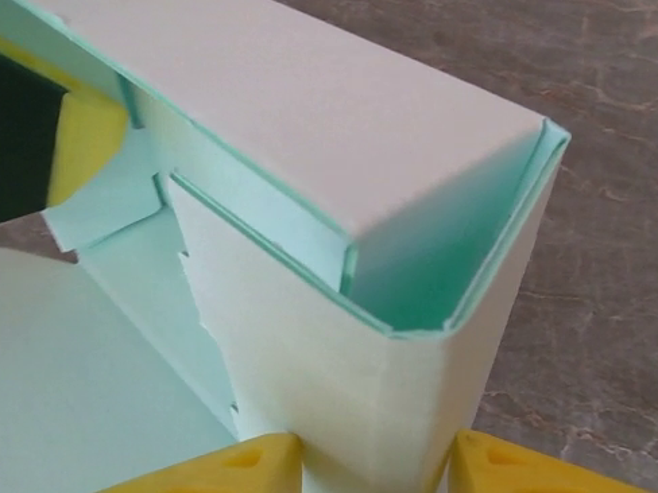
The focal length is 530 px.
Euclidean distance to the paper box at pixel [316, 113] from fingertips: 60 millimeters
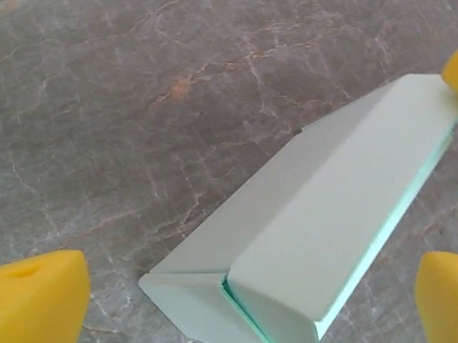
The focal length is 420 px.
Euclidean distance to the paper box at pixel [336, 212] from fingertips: 63 millimeters
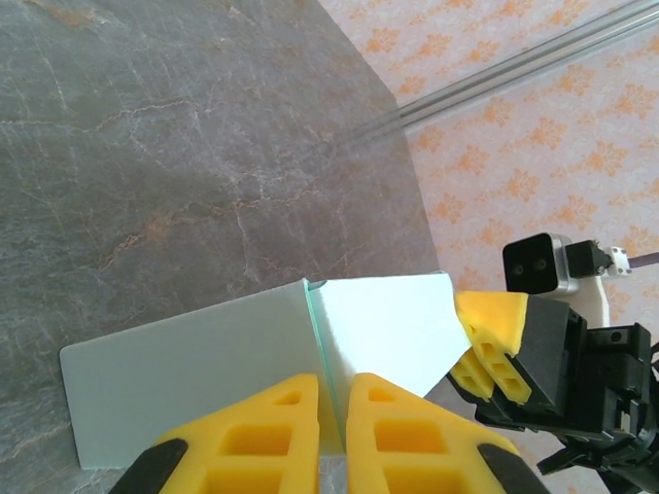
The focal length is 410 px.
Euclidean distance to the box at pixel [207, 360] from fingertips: 37 millimeters
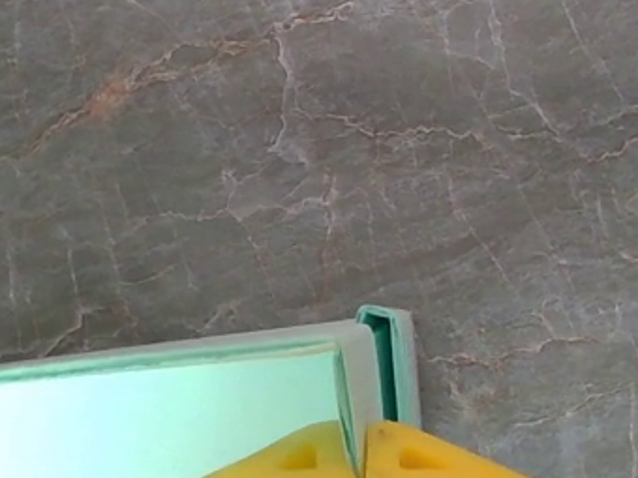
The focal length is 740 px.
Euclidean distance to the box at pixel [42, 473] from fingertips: 50 millimeters
